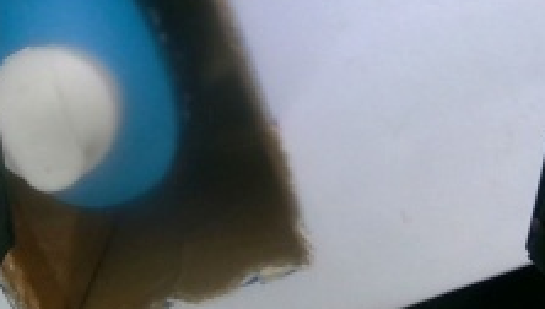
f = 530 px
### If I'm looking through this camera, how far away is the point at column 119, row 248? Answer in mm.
237 millimetres

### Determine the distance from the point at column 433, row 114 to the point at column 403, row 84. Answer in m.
0.026 metres

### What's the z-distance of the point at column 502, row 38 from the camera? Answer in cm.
32.5 centimetres

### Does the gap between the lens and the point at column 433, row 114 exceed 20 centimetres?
Yes

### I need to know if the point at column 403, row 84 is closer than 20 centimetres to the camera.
No

